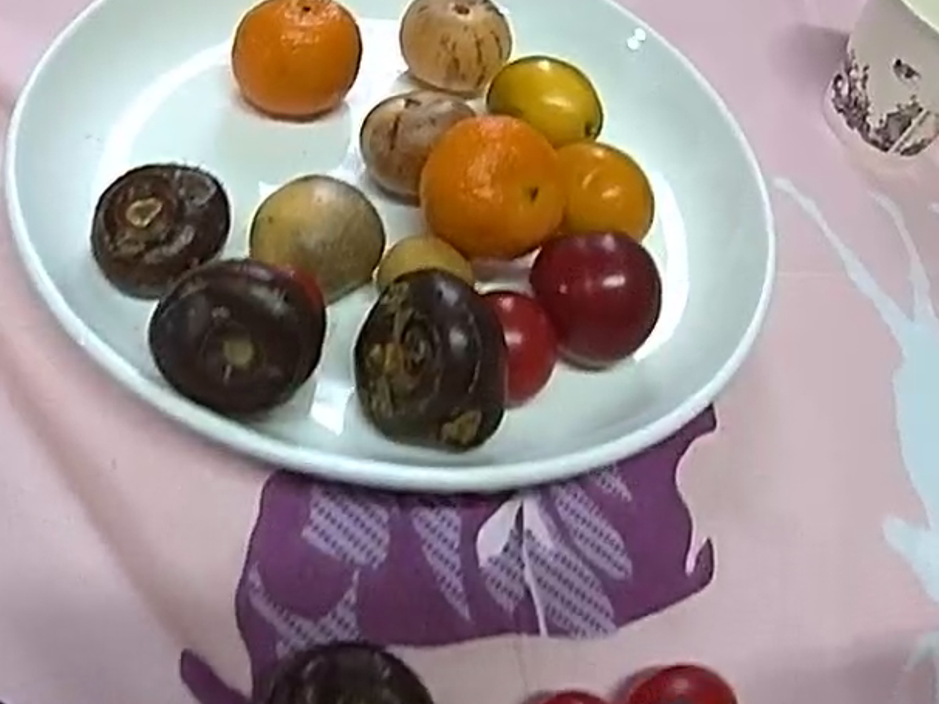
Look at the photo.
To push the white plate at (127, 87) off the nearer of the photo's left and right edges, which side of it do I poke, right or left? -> right
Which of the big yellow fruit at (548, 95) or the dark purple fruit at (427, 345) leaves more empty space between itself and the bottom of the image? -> the big yellow fruit
